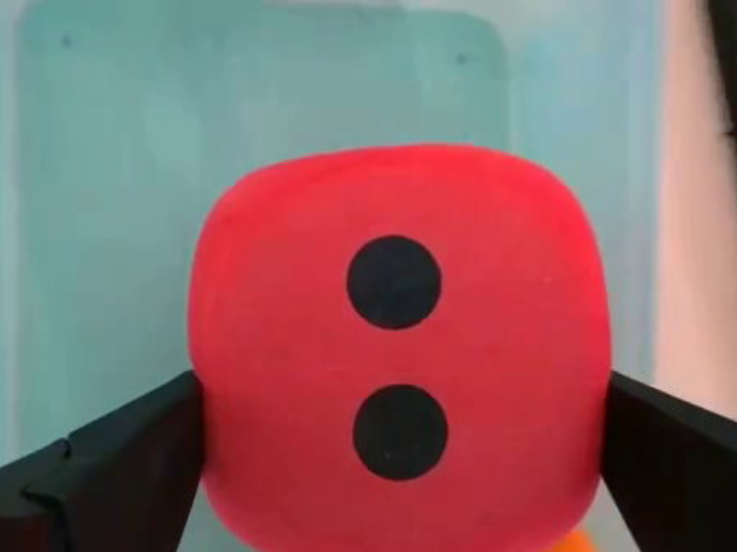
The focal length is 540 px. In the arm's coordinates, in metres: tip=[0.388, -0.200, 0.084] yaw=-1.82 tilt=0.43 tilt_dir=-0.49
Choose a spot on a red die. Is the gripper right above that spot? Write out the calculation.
Red die: pixel (401, 320)
Going straight down, the gripper lands at: (394, 389)
Gap right in the picture ≈ -0.002 m
Gap up in the picture ≈ 0.014 m
Picture right, in the arm's axes = (cos(yaw), sin(yaw)) = (cos(-1.82), sin(-1.82)) = (-0.247, -0.969)
Picture up, in the arm's axes = (-sin(yaw), cos(yaw)) = (0.969, -0.247)
Move = gap right · picture right + gap up · picture up = -0.002 · (-0.247, -0.969) + 0.014 · (0.969, -0.247) = (0.014, -0.002) m
Target = tip + move = (0.388, -0.200) + (0.014, -0.002) = (0.402, -0.202) m
Distance to move = √(0.014² + (-0.002)²) = 0.014 m
Lined up (within 0.02 m)? 0.014 < 0.02, so yes
